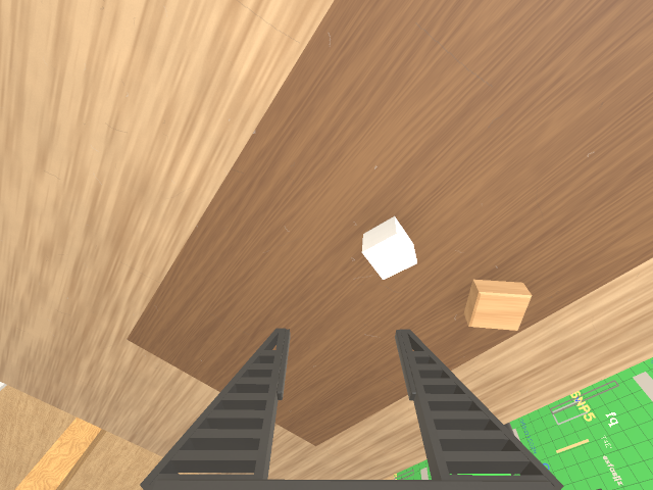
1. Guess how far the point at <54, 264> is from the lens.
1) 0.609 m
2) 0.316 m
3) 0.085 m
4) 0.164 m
2
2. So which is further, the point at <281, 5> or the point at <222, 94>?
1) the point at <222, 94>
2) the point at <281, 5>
1
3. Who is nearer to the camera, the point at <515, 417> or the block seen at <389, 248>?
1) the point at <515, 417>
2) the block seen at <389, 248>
2
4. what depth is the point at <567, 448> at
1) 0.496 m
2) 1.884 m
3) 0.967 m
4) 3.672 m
1
